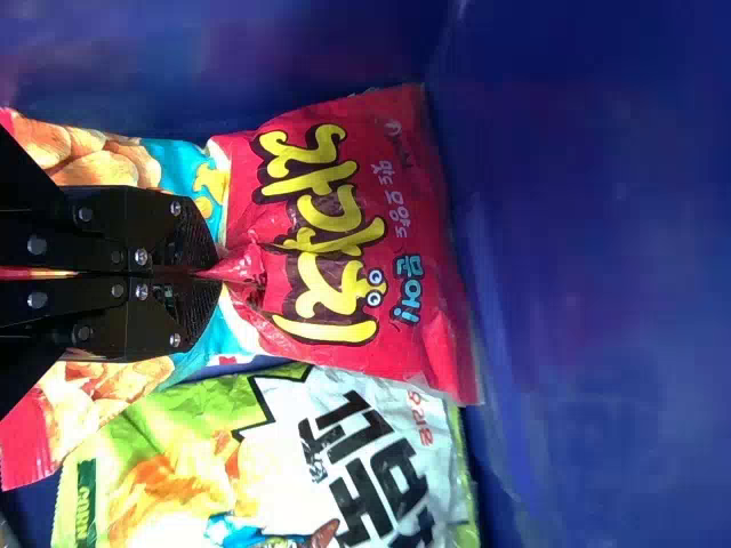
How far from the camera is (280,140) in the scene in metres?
0.21
